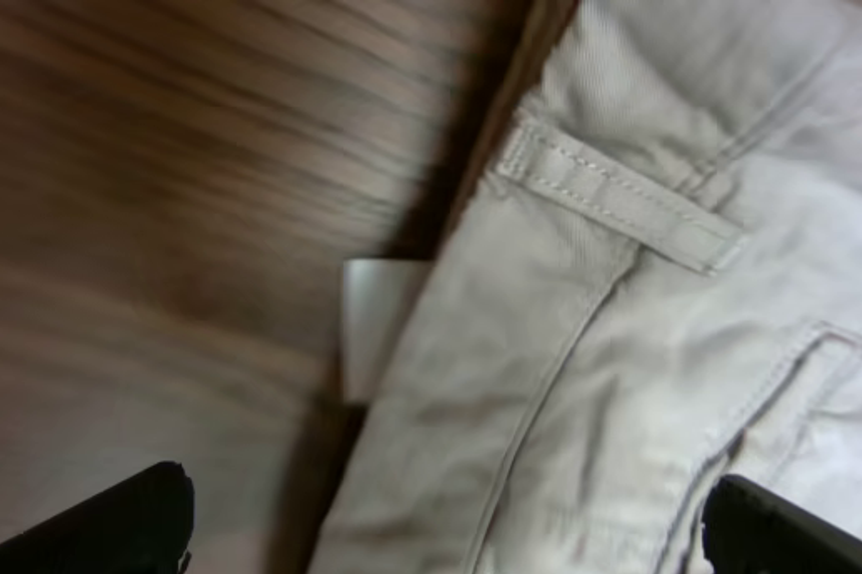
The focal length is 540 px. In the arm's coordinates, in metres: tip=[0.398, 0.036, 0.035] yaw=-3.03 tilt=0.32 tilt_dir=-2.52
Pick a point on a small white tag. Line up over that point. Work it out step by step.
Small white tag: pixel (367, 326)
Where the gripper would land: (400, 388)
Gap right in the image ≈ -0.006 m
Gap up in the image ≈ 0.016 m
Image right, in the arm's axes = (cos(yaw), sin(yaw)) = (cos(-3.03), sin(-3.03)) = (-0.994, -0.111)
Image up, in the arm's axes = (-sin(yaw), cos(yaw)) = (0.111, -0.994)
Move = gap right × image right + gap up × image up = -0.006 × (-0.994, -0.111) + 0.016 × (0.111, -0.994) = (0.008, -0.015) m
New position = tip + move = (0.398, 0.036) + (0.008, -0.015) = (0.406, 0.021) m
Length of the move = √(0.008² + (-0.015)²) = 0.017 m
Lined up before moving (within 0.02 m)? 0.017 < 0.02, so yes
